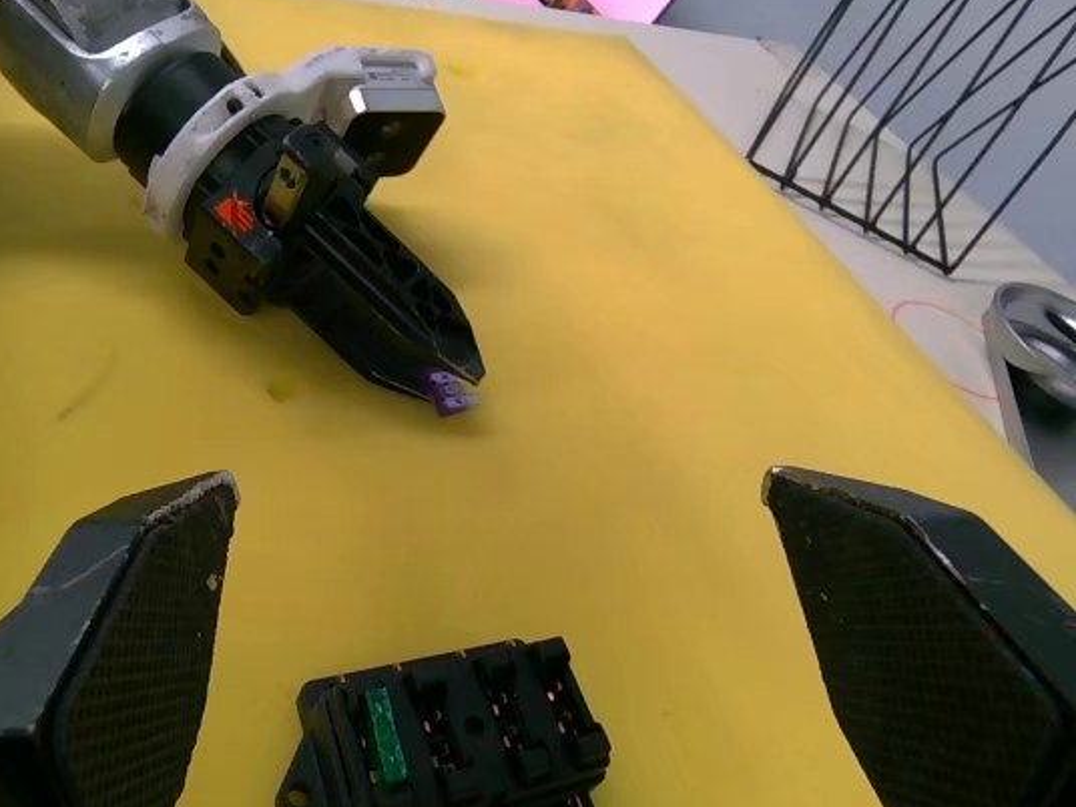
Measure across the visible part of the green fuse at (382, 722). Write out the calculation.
Real span ≈ 2.2 cm
Opposite edges: (374, 687), (397, 783)
Span in the image = sqrt((397 - 374)^2 + (783 - 687)^2) = 99 px
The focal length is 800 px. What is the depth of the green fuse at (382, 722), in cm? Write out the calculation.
Distance = focal length * real span / span in the image = 800 * 2.2 / 99 = 17.8 cm
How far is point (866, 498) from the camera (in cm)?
8.4
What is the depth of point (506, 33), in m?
0.532
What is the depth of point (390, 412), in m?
0.268
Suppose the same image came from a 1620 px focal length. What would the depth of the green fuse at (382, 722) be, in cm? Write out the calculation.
Distance = focal length * real span / span in the image = 1620 * 2.2 / 99 = 36.0 cm
